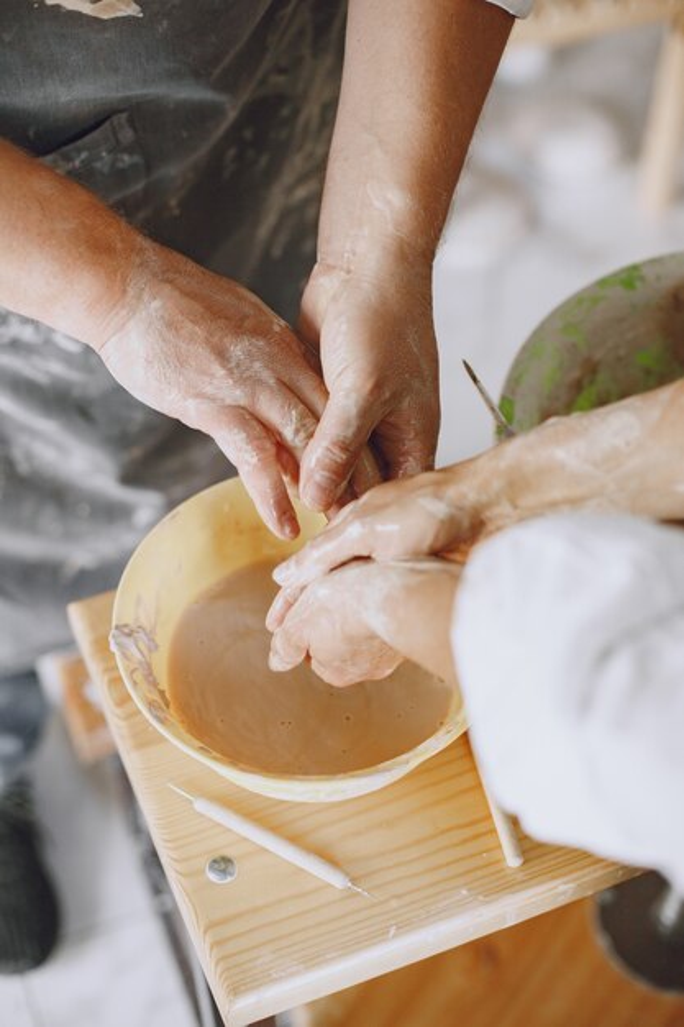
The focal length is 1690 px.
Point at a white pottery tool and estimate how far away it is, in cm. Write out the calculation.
Pixel: (273, 842)
Endpoints: (169, 786), (371, 896)
Span in the image = √((371 − 169)² + (896 − 786)²) = 230 px
True span ≈ 13.2 cm
Distance from the camera = focal length × true span / span in the image = 1690 × 13.2 / 230 = 97.0 cm
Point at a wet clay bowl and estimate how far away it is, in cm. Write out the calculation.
Pixel: (166, 597)
Endpoints: (150, 532), (343, 798)
Span in the image = √((343 − 150)² + (798 − 532)²) = 329 px
True span ≈ 20.4 cm
Distance from the camera = focal length × true span / span in the image = 1690 × 20.4 / 329 = 104.8 cm
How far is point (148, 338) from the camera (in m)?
1.03
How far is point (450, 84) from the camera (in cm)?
107.9
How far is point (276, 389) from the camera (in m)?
1.04
